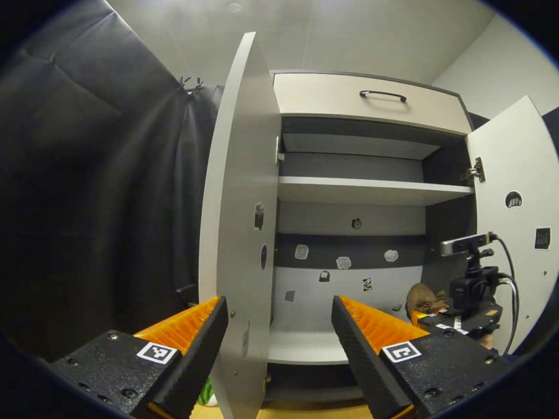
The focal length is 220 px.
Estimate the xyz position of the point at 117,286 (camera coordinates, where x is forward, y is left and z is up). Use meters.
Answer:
(0.483, 0.489, -0.271)

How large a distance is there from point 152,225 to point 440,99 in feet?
3.222

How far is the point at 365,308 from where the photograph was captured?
0.116 meters

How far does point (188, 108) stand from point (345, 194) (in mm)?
815

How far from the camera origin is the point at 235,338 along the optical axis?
18.4 cm

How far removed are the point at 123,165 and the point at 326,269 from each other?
0.762m

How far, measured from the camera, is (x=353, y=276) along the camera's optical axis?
659 mm

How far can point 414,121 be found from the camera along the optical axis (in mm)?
405

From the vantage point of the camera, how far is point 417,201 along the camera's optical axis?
0.541 m

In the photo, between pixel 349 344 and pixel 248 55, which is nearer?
pixel 349 344

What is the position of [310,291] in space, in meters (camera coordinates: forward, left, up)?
(0.677, -0.103, -0.316)

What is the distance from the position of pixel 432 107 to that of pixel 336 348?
788 millimetres

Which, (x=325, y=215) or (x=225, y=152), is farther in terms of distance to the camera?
(x=325, y=215)

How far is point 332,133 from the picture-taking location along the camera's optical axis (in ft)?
1.698

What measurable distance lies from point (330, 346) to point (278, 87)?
31.78 inches

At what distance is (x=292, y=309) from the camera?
68.5cm

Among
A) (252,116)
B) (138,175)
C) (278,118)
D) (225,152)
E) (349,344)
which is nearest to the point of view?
(349,344)

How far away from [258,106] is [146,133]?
58.2cm

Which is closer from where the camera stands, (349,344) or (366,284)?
(349,344)

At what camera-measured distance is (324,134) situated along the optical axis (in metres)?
0.527

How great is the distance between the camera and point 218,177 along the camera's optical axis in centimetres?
16.0

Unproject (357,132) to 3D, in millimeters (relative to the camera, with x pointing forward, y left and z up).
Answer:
(493, -199, 220)

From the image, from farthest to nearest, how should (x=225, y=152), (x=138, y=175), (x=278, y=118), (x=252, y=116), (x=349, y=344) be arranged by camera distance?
(x=138, y=175)
(x=278, y=118)
(x=252, y=116)
(x=225, y=152)
(x=349, y=344)
